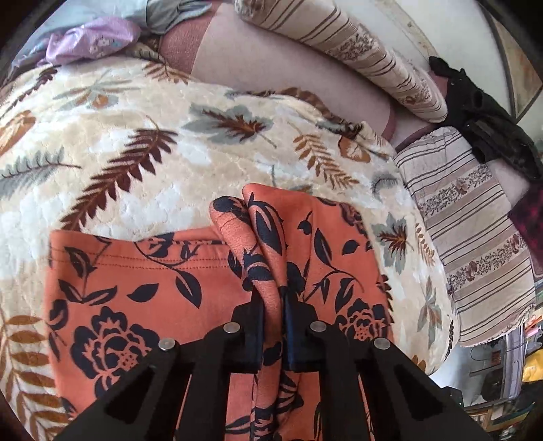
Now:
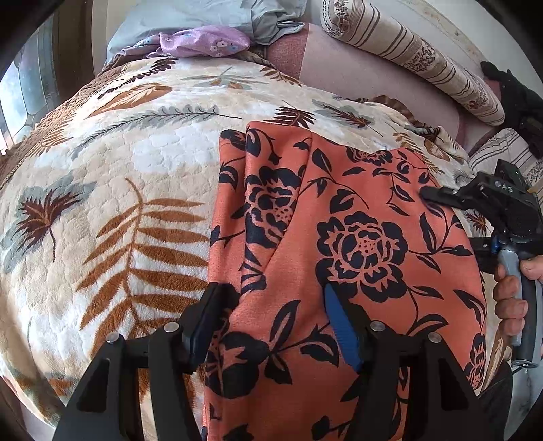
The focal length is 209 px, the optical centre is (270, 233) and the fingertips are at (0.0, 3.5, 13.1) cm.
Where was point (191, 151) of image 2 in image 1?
[28, 240]
